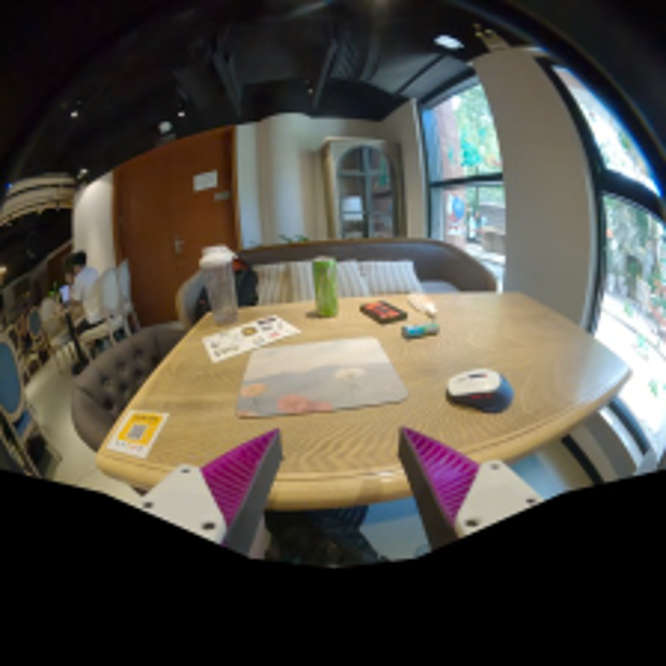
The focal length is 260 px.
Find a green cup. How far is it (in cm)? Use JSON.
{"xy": [325, 286], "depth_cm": 64.5}
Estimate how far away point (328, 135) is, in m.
2.536
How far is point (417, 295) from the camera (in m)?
0.730
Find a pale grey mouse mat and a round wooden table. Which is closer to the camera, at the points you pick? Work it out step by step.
Pale grey mouse mat: at (322, 376), depth: about 43.4 cm
Round wooden table: at (358, 441), depth: about 29.8 cm
Comparison: 29.8 < 43.4
Closer to the camera: round wooden table
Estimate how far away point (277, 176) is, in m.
2.592
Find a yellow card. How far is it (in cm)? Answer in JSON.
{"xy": [138, 435], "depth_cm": 29.3}
